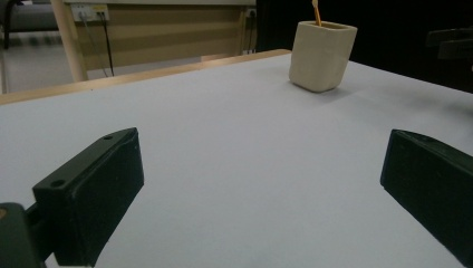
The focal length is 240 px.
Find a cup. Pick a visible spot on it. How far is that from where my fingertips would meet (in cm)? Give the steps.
Where the fingertips would meet: at (258, 138), depth ≈ 11.2 cm
Cup: at (322, 54), depth ≈ 39.6 cm
Forward = object depth − fingertip depth = 39.6 − 11.2 = 28.4 cm
Right of the fingertips ≈ 13.2 cm
Down from the fingertips ≈ -13.3 cm
Distance = √(forward² + right² + down²) = √(28.4² + 13.2² + (-13.3)²) = 34.0 cm
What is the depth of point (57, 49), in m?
2.758
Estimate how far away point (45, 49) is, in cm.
273.7
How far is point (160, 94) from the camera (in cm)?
38.2
